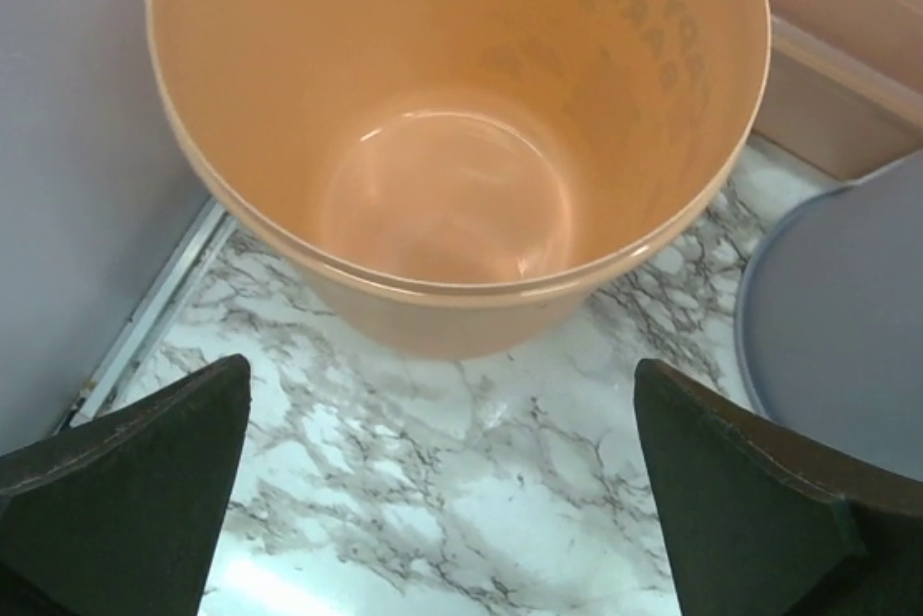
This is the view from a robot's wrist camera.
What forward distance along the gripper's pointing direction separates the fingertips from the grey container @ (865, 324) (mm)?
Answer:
About 131mm.
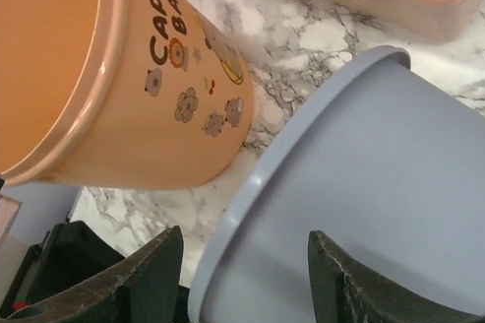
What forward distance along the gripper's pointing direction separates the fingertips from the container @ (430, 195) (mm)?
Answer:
About 15mm.
